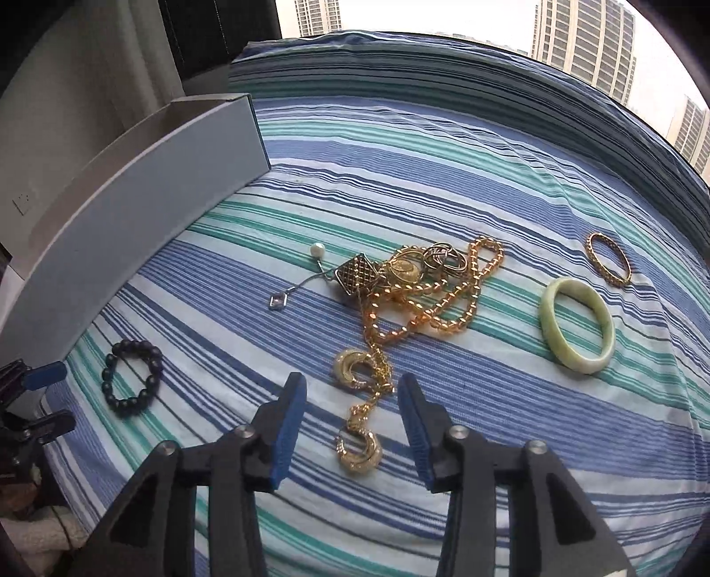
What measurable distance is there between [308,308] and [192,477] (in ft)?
0.427

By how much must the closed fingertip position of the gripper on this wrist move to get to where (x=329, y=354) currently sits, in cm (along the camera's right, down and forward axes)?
(-1.6, -0.7, 3.1)

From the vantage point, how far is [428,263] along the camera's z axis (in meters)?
0.181

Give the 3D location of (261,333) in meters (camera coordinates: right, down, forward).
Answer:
(-0.060, 0.019, 0.171)

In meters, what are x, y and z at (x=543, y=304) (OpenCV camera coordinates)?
(0.129, 0.000, 0.153)

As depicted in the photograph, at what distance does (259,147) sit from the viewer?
250mm

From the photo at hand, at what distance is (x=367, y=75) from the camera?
1.205 feet

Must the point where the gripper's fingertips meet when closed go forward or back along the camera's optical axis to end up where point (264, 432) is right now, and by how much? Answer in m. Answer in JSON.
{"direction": "back", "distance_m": 0.052}

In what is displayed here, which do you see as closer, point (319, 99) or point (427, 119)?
point (427, 119)

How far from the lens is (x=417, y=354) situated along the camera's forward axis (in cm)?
15.6

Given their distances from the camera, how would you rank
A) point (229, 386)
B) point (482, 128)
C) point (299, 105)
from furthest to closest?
point (299, 105) > point (482, 128) > point (229, 386)

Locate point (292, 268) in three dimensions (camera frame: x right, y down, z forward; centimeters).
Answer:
(-4.5, -2.6, 19.6)

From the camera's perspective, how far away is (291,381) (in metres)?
0.112

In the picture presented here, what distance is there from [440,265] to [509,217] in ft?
0.331

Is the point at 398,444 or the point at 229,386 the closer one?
the point at 398,444

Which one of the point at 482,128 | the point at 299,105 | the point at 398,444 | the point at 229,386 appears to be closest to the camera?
the point at 398,444

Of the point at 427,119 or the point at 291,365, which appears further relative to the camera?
the point at 427,119

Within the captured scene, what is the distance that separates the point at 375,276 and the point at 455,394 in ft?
0.285

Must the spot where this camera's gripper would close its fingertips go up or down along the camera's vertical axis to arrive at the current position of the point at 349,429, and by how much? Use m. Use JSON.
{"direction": "down", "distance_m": 0.031}

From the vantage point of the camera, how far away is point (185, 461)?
6.0cm

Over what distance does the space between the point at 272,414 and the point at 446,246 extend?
0.546 feet

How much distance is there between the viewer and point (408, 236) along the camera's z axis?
20.3 cm

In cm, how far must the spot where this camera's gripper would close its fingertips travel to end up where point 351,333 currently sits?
4.2

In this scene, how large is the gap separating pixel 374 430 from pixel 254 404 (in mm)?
71

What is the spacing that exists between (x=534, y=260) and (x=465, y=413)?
136 mm

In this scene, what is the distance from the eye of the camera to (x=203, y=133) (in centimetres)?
19.2

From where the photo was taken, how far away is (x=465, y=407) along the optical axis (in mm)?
137
